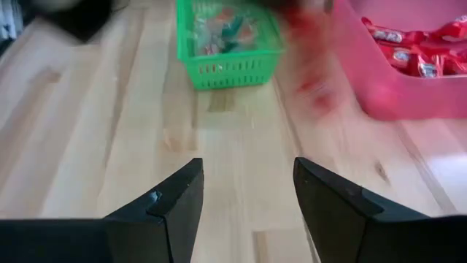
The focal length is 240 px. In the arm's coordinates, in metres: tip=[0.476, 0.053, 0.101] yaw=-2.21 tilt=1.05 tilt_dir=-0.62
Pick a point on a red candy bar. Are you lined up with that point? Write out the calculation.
Red candy bar: pixel (406, 39)
Going straight down, the gripper lands at: (249, 235)
Offset right in the picture ~ 0.213 m
Offset up in the picture ~ 0.231 m
Picture right, in the arm's axes = (cos(yaw), sin(yaw)) = (cos(-2.21), sin(-2.21)) = (-0.597, -0.803)
Picture up, in the arm's axes = (-sin(yaw), cos(yaw)) = (0.803, -0.597)
Move = offset right * picture right + offset up * picture up = 0.213 * (-0.597, -0.803) + 0.231 * (0.803, -0.597) = (0.058, -0.309) m
Target = tip + move = (0.476, 0.053) + (0.058, -0.309) = (0.534, -0.256) m
Length of the move = sqrt(0.058**2 + (-0.309)**2) = 0.314 m
Lined up (within 0.02 m)? 0.314 >= 0.02, so no
